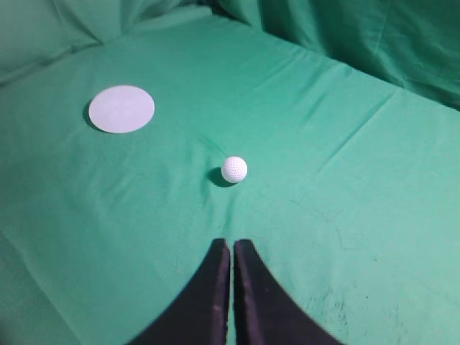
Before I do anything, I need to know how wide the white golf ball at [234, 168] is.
About 1.5 inches

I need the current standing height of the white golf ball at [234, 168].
About 1.5 inches

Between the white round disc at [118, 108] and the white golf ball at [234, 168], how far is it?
About 11.5 inches

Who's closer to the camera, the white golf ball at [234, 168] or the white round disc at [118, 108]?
The white golf ball

